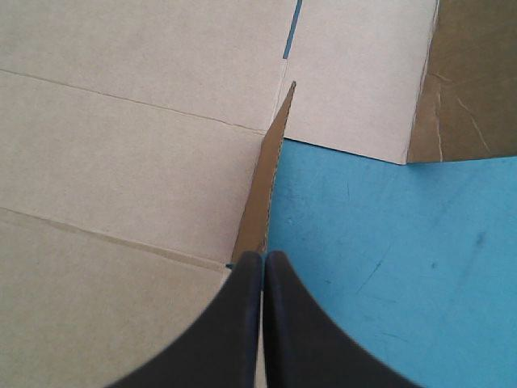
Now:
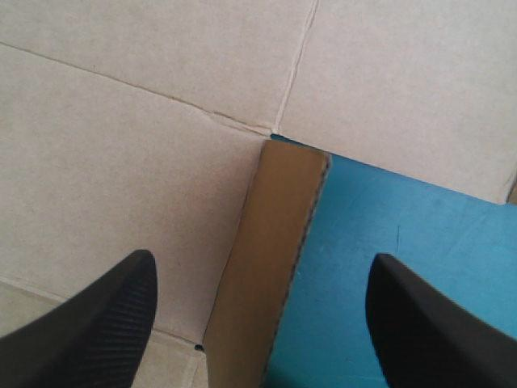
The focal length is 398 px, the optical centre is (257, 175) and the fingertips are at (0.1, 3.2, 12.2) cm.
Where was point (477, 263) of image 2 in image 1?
[398, 203]
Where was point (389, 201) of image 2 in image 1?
[340, 169]
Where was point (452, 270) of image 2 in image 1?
[385, 209]
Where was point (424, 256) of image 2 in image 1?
[366, 202]
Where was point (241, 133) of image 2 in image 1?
[250, 134]
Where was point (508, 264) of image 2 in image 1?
[417, 202]
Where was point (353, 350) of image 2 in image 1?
[330, 273]
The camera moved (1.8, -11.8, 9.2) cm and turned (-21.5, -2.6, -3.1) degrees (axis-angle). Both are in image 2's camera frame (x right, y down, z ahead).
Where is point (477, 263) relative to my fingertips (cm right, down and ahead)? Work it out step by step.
Same point in image 1: (398, 203)
Lens distortion: small
With the camera's turn undone = (398, 203) rotated by (21.5, 2.6, 3.1) degrees = (428, 58)
Parallax in y = 58 − 263 = -205 px
Pixels from centre = 58 − 175 = -117 px
Depth = (focal length × move down − pixels from centre × move ahead) ÷ parallax = (398 × (-11.8) − (-117) × 9.2) ÷ (-205) = (-4696.4 − (-1076.4)) ÷ (-205) = -3620 ÷ (-205) = 17.7 cm
Right of the camera ≈ 9.6 cm
Down from the camera ≈ 3.9 cm
Offset = (right, down, depth) − fingertips = (9.6, 3.9, 17.7) − (0.1, 3.2, 12.2) = (9.5, 0.7, 5.5) cm
Between the fingers? no
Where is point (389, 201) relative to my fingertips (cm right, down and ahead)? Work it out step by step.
Same point in image 1: (340, 169)
Lens distortion: small
With the camera's turn undone = (340, 169) rotated by (21.5, 2.6, 3.1) degrees = (371, 16)
Parallax in y = 16 − 201 = -185 px
Pixels from centre = 16 − 175 = -159 px
Depth = (focal length × move down − pixels from centre × move ahead) ÷ parallax = (398 × (-11.8) − (-159) × 9.2) ÷ (-185) = (-4696.4 − (-1462.8)) ÷ (-185) = -3233.6 ÷ (-185) = 17.5 cm
Right of the camera = (x − centre x) × depth ÷ focal length = (389 − 257) × 17.5 ÷ 398 = 5.8 cm
Down from the camera = (y − centre y) × depth ÷ focal length = (201 − 175) × 17.5 ÷ 398 = 1.1 cm
Offset = (right, down, depth) − fingertips = (5.8, 1.1, 17.5) − (0.1, 3.2, 12.2) = (5.7, -2.1, 5.3) cm
Between the fingers? no
